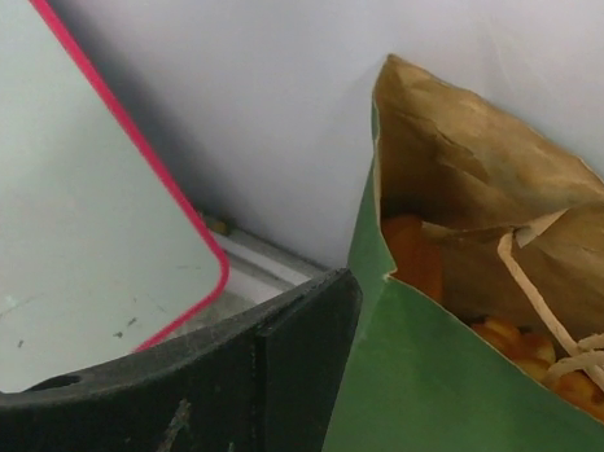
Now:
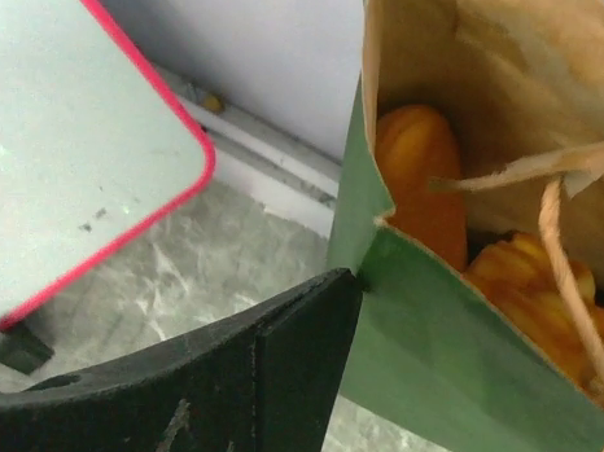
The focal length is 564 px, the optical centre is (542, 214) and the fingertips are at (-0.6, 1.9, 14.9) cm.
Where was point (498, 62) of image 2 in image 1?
[467, 177]
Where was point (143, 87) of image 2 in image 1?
[172, 208]
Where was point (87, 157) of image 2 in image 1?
[126, 273]
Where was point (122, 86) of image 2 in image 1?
[160, 212]
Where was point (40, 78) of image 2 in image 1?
[88, 204]
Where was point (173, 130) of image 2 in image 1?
[195, 247]
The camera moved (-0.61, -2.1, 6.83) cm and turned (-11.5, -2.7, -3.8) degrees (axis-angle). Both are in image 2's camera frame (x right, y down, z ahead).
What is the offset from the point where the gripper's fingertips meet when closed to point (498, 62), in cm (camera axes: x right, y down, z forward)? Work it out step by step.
Same point in image 1: (467, 177)
Lens distortion: small
Without the rotation = (467, 177) rotated by (11.5, 2.7, 3.8) degrees = (498, 57)
Shift in y = 57 − 62 = -5 px, too small to triangulate
Depth ≈ 19.7 cm
Right of the camera = (x − centre x) × depth / focal length = (498 − 542) × 19.7 / 564 = -1.5 cm
Down from the camera = (y − centre y) × depth / focal length = (62 − 214) × 19.7 / 564 = -5.3 cm
Offset = (right, down, depth) − fingertips = (-1.5, -5.3, 19.7) − (-0.6, 1.9, 14.9) = (-0.9, -7.2, 4.8) cm
Between the fingers? no
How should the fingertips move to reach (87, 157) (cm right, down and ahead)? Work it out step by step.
Same point in image 1: (126, 273)
Lens distortion: small
Without the rotation = (126, 273) rotated by (11.5, 2.7, 3.8) degrees = (165, 133)
Shift in x = 165 − 87 = 78 px
Pixels from centre = 165 − 542 = -377 px
Depth = (focal length × move right − pixels from centre × move ahead) / shift = (564 × (-0.61) − (-377) × 6.83) / 78 = (-344.04 − (-2574.91)) / 78 = 2230.87 / 78 = 28.6 cm
Right of the camera ≈ -23.4 cm
Down from the camera ≈ -3.0 cm
Offset = (right, down, depth) − fingertips = (-23.4, -3.0, 28.6) − (-0.6, 1.9, 14.9) = (-22.8, -4.9, 13.7) cm
Between the fingers? no
